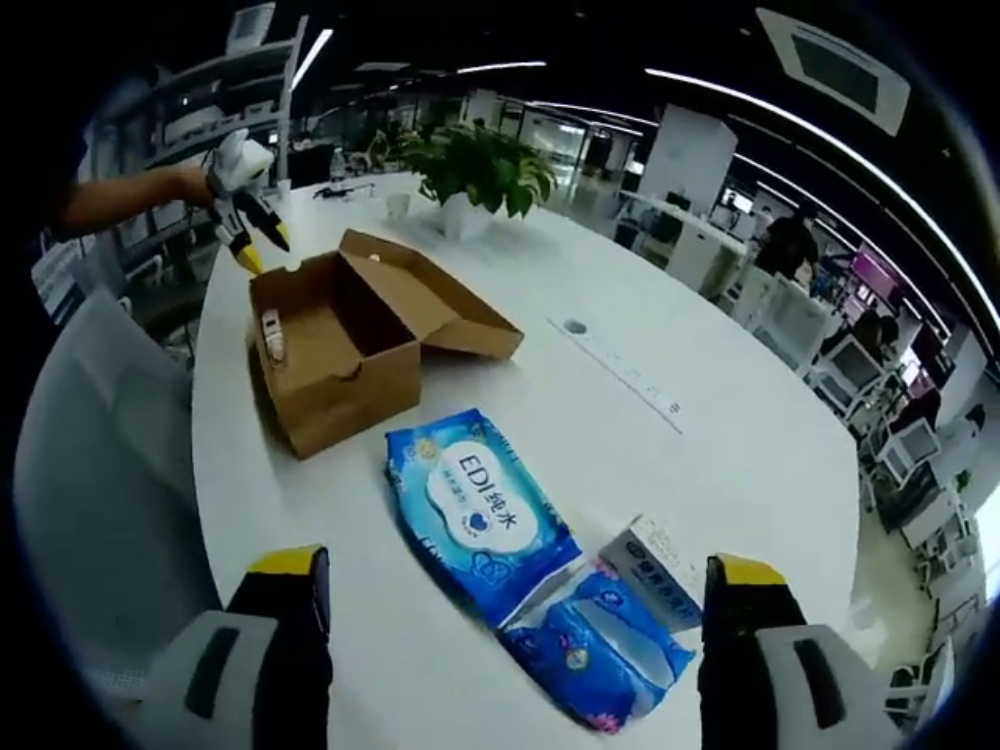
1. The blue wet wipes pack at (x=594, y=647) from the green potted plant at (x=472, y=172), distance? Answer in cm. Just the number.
81.0
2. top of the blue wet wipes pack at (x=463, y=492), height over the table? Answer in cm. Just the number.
4.3
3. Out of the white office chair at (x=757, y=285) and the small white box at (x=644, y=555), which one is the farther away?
white office chair
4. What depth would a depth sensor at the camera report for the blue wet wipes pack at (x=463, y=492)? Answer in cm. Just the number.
26.7
